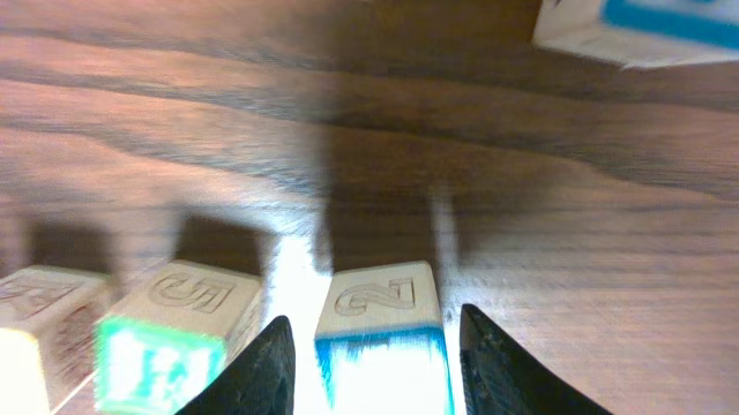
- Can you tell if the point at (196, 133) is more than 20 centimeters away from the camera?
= No
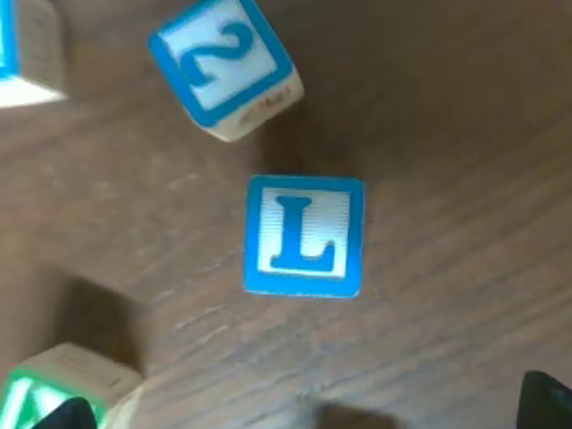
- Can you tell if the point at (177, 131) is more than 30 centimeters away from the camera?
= No
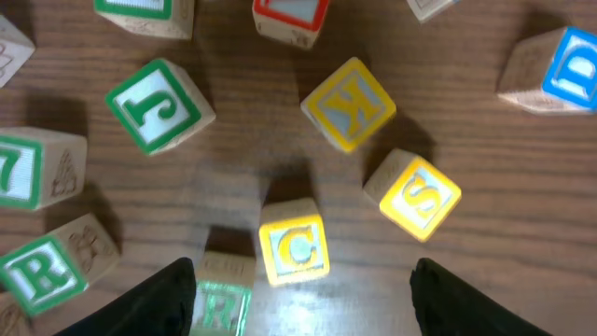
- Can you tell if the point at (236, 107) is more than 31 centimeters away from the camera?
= No
